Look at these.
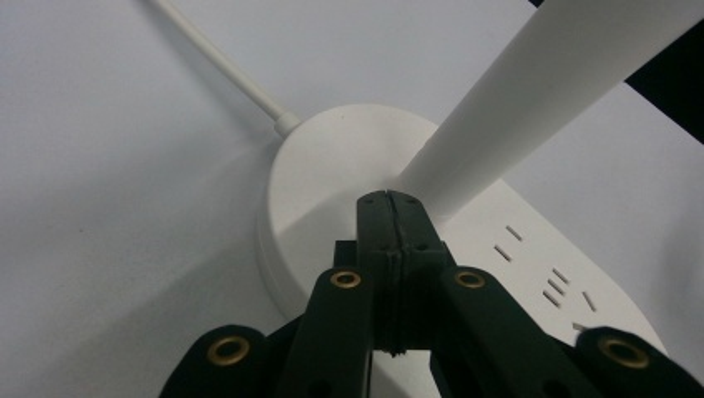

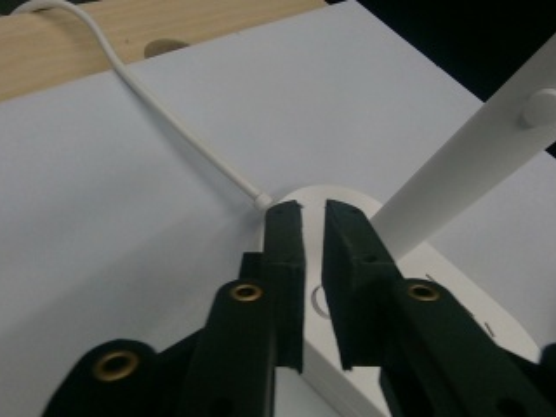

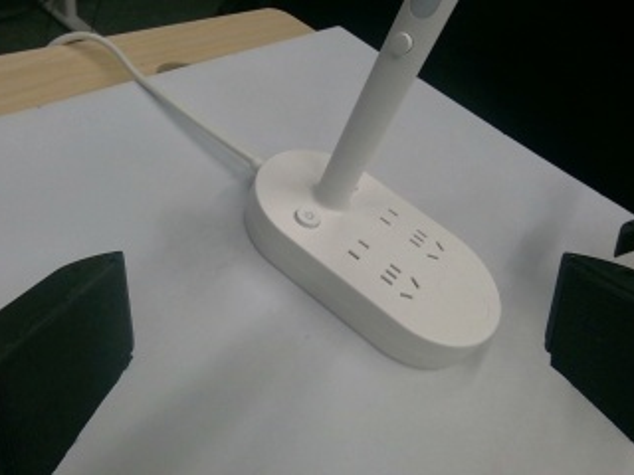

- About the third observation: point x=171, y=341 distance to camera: 22.0 centimeters
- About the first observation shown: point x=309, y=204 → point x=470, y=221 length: 6.3 centimeters
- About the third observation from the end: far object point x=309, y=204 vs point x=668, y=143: Point x=668, y=143
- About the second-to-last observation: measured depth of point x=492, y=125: 11.1 centimeters
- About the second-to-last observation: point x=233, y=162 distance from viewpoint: 24.6 centimeters
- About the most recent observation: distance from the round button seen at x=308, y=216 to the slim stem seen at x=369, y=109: 7.4 centimeters
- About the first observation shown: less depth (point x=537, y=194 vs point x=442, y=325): Point x=442, y=325
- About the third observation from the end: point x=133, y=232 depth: 12.4 centimeters
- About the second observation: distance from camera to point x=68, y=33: 28.6 centimeters
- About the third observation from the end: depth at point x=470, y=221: 13.8 centimeters
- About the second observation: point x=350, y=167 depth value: 28.8 centimeters
